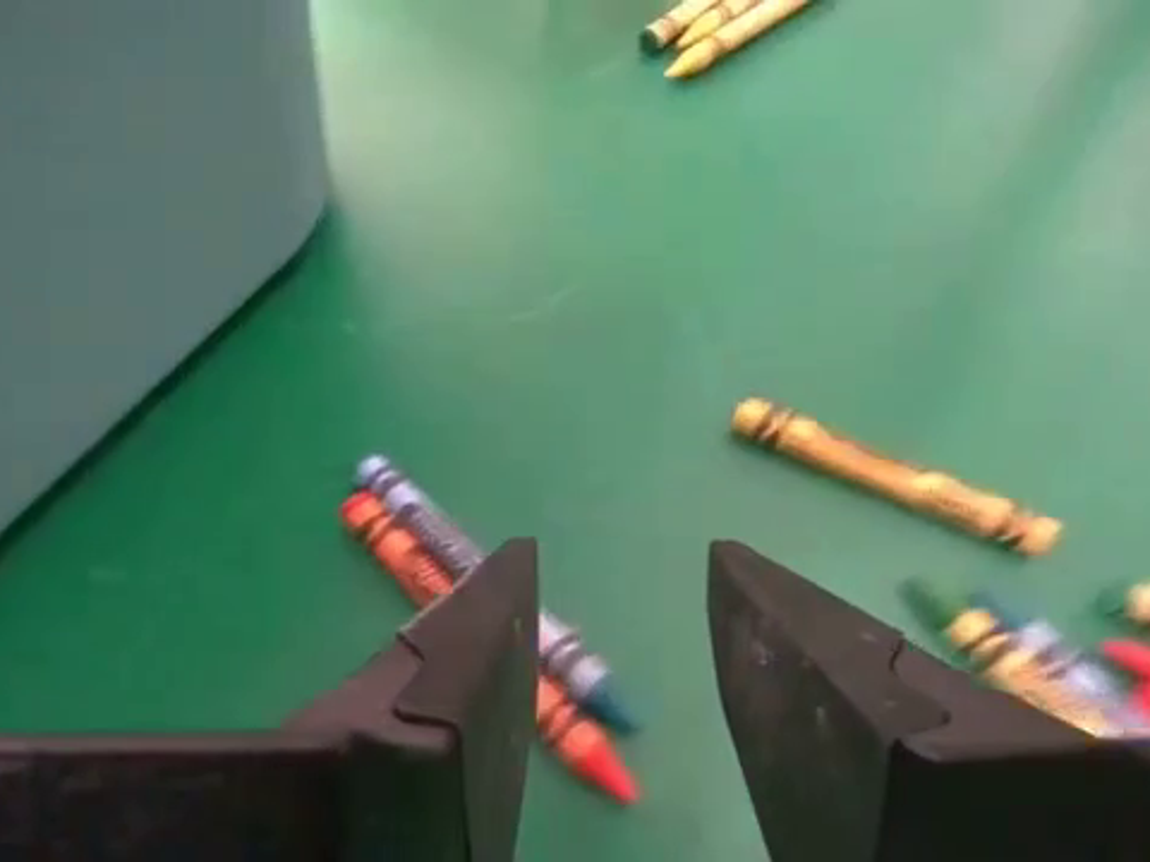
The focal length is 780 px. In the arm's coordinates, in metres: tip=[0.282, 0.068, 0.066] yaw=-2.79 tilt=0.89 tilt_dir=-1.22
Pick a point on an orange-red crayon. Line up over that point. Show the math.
Orange-red crayon: pixel (578, 741)
Spot straight below the gripper: (602, 686)
Error right in the image ≈ -0.005 m
Error up in the image ≈ -0.011 m
Image right, in the arm's axes = (cos(yaw), sin(yaw)) = (cos(-2.79), sin(-2.79)) = (-0.939, -0.344)
Image up, in the arm's axes = (-sin(yaw), cos(yaw)) = (0.344, -0.939)
Move = error right · image right + error up · image up = -0.005 · (-0.939, -0.344) + (-0.011) · (0.344, -0.939) = (0.001, 0.012) m
New position = tip + move = (0.282, 0.068) + (0.001, 0.012) = (0.283, 0.080) m
Distance to move = √(0.001² + 0.012²) = 0.012 m
Lined up before the move (within 0.02 m)? 0.012 < 0.02, so yes
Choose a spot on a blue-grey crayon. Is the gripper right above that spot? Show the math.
Blue-grey crayon: pixel (566, 659)
Spot straight below the gripper: (602, 686)
Error right in the image ≈ -0.007 m
Error up in the image ≈ 0.006 m
Image right, in the arm's axes = (cos(yaw), sin(yaw)) = (cos(-2.79), sin(-2.79)) = (-0.939, -0.344)
Image up, in the arm's axes = (-sin(yaw), cos(yaw)) = (0.344, -0.939)
Move = error right · image right + error up · image up = -0.007 · (-0.939, -0.344) + 0.006 · (0.344, -0.939) = (0.009, -0.003) m
New position = tip + move = (0.282, 0.068) + (0.009, -0.003) = (0.291, 0.065) m
Distance to move = √(0.009² + (-0.003)²) = 0.009 m
Lined up (within 0.02 m)? 0.009 < 0.02, so yes
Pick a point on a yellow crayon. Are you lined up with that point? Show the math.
Yellow crayon: pixel (688, 58)
Spot straight below the gripper: (602, 686)
Error right in the image ≈ 0.035 m
Error up in the image ≈ 0.209 m
Image right, in the arm's axes = (cos(yaw), sin(yaw)) = (cos(-2.79), sin(-2.79)) = (-0.939, -0.344)
Image up, in the arm's axes = (-sin(yaw), cos(yaw)) = (0.344, -0.939)
Move = error right · image right + error up · image up = 0.035 · (-0.939, -0.344) + 0.209 · (0.344, -0.939) = (0.039, -0.208) m
New position = tip + move = (0.282, 0.068) + (0.039, -0.208) = (0.321, -0.140) m
Distance to move = √(0.039² + (-0.208)²) = 0.212 m
Lined up (within 0.02 m)? 0.212 ≥ 0.02, so no
